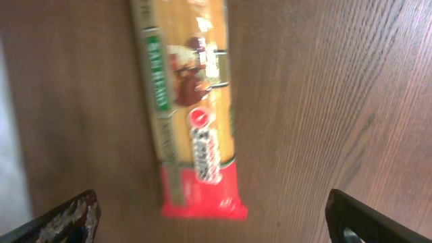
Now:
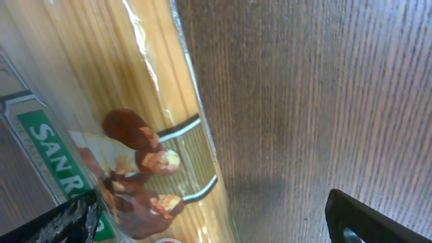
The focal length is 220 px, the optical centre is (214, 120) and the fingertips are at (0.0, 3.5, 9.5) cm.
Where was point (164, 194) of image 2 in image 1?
[203, 81]
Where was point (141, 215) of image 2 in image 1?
[190, 92]
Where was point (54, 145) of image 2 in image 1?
[156, 53]
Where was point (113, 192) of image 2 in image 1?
[179, 78]
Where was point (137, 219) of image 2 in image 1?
[187, 94]
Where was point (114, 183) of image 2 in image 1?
[182, 72]
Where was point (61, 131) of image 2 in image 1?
[163, 46]
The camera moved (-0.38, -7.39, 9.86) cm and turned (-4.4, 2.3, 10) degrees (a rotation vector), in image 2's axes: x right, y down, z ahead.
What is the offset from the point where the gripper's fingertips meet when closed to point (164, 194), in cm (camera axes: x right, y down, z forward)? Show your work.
Match in image 1: (203, 81)
Lens distortion: small
Corrected for the turn = (203, 81) rotated by (4.4, -2.3, -10) degrees = (186, 67)
Shift in y = 67 - 194 = -127 px
Pixels from centre = 67 - 120 = -53 px
Depth = (focal length * move down - pixels from centre * move ahead) / shift = (220 * (-7.39) - (-53) * 9.86) / (-127) = (-1625.8 - (-522.58)) / (-127) = -1103.22 / (-127) = 8.7 cm
Right of the camera = (x - centre x) * depth / focal length = (164 - 214) * 8.7 / 220 = -2.0 cm
Down from the camera = (y - centre y) * depth / focal length = (194 - 120) * 8.7 / 220 = 2.9 cm
From the fingertips = (right, down, depth) - fingertips = (-2.0, 2.9, 8.7) - (0.0, 3.5, 9.5) = (-2.0, -0.6, -0.8) cm
Between the fingers? yes
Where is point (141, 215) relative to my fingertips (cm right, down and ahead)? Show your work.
Match in image 1: (190, 92)
Lens distortion: small
Corrected for the turn = (190, 92) rotated by (4.4, -2.3, -10) degrees = (175, 80)
Shift in y = 80 - 215 = -135 px
Pixels from centre = 80 - 120 = -40 px
Depth = (focal length * move down - pixels from centre * move ahead) / shift = (220 * (-7.39) - (-40) * 9.86) / (-135) = (-1625.8 - (-394.4)) / (-135) = -1231.4 / (-135) = 9.1 cm
Right of the camera = (x - centre x) * depth / focal length = (141 - 214) * 9.1 / 220 = -3.0 cm
Down from the camera = (y - centre y) * depth / focal length = (215 - 120) * 9.1 / 220 = 3.9 cm
From the fingertips = (right, down, depth) - fingertips = (-3.0, 3.9, 9.1) - (0.0, 3.5, 9.5) = (-3.0, 0.4, -0.4) cm
Between the fingers? maybe
